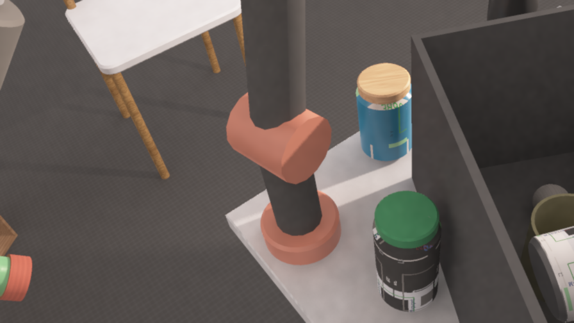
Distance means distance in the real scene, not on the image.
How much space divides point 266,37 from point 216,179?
1333 millimetres

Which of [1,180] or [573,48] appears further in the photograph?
[1,180]

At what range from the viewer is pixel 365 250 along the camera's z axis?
0.67m

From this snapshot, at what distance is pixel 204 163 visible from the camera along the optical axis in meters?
1.84

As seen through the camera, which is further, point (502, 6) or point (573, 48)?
point (502, 6)

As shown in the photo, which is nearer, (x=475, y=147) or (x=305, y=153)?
(x=305, y=153)

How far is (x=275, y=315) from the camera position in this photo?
1.43m

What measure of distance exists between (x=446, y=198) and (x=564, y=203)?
0.13 m

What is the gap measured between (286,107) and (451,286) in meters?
0.26

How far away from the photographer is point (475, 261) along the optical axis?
1.546 ft

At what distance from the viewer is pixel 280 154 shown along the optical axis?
524 mm

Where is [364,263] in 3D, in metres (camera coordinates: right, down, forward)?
(0.090, 0.118, 0.654)

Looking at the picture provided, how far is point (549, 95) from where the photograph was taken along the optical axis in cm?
63.6

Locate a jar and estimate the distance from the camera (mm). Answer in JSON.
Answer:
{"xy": [384, 111], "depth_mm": 682}

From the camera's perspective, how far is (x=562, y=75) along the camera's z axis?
0.62 m

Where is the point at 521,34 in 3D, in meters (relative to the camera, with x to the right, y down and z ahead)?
(0.239, -0.129, 0.572)

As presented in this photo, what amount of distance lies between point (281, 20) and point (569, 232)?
11.73 inches

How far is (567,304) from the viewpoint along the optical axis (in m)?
0.45
